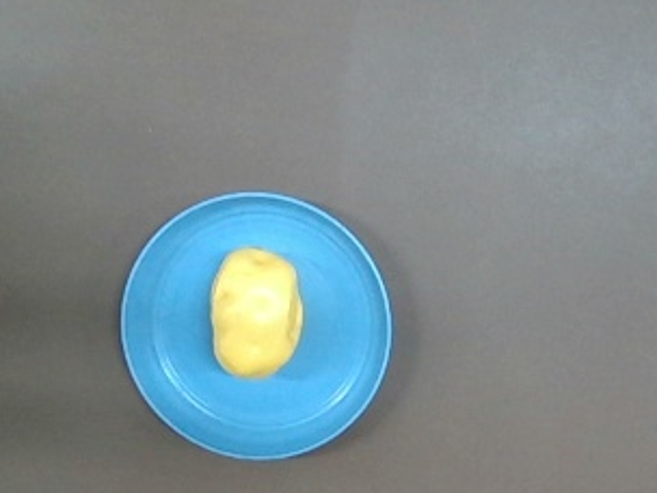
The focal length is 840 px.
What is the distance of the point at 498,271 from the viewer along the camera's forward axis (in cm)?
62.0

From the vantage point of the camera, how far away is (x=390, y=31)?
61.7cm

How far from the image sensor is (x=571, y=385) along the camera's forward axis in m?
0.619

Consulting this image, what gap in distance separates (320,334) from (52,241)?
0.213 m

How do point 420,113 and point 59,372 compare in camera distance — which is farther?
point 59,372

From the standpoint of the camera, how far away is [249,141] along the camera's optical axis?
63.4cm

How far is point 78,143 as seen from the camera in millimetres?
649

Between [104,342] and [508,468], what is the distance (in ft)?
1.068

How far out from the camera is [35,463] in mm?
669

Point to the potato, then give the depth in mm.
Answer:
[253,312], 586 mm

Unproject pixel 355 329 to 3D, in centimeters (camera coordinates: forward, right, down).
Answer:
(62.5, 2.1, 6.3)

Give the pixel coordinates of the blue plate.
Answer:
[344, 377]

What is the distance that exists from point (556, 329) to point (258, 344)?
22.3 centimetres

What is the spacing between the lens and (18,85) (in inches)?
25.61

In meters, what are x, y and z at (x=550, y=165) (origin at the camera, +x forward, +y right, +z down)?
(0.610, 0.163, -0.060)

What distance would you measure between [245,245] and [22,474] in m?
0.257

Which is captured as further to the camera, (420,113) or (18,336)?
(18,336)

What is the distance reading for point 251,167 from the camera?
63.5cm

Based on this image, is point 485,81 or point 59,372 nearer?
point 485,81
